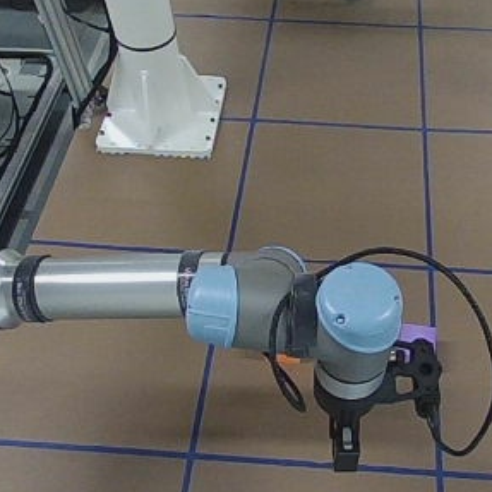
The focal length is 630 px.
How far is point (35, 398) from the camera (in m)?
1.08
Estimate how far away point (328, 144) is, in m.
1.44
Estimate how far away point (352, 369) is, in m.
0.59
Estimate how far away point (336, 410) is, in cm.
67.9
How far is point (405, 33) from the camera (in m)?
1.69
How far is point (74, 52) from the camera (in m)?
1.34
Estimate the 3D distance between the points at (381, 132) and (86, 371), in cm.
82.1
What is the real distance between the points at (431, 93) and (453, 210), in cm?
37.7
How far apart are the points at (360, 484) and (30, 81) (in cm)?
239.1
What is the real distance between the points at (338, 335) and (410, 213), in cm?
81.4
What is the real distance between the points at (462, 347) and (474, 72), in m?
0.79
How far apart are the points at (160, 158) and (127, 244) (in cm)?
24.1
